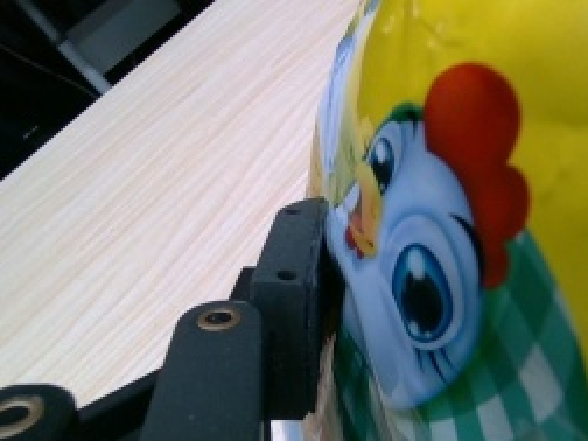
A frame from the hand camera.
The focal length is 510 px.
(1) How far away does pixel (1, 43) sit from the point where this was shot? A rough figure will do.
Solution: About 64 inches.
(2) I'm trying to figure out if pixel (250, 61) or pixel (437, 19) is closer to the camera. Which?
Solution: Pixel (437, 19).
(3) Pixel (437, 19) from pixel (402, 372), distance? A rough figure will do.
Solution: About 2 inches.
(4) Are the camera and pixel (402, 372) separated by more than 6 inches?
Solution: No.
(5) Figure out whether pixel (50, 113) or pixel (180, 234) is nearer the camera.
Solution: Pixel (180, 234).
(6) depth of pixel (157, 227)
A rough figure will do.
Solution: About 12 inches.
